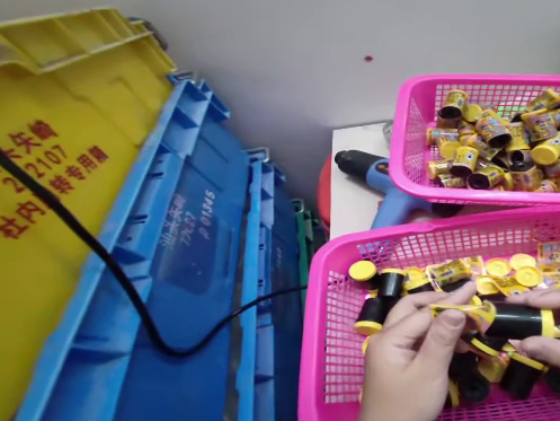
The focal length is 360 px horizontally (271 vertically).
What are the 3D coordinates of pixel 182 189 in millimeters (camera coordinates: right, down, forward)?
(-113, -36, 535)

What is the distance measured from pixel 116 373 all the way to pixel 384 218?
33.8 centimetres

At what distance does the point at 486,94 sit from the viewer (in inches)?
17.19

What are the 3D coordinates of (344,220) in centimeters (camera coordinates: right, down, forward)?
(10.6, 2.3, 61.5)

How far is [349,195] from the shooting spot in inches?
24.69

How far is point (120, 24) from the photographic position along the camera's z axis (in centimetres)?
49.0

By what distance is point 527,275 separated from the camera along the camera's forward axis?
0.367m

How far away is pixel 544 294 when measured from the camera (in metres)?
0.187

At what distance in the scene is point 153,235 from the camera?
1.382ft

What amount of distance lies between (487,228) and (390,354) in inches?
9.83

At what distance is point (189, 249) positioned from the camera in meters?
0.500

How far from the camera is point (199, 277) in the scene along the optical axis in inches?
19.93

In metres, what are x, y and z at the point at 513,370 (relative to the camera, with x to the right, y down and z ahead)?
(0.213, 0.207, 0.295)

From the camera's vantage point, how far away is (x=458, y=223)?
0.377 m
